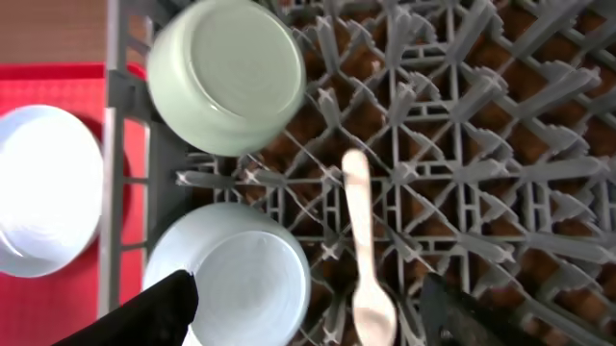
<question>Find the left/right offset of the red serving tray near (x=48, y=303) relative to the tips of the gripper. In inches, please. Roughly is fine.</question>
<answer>Left by 11 in</answer>
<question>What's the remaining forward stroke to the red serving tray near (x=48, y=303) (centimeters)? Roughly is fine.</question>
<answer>17 cm</answer>
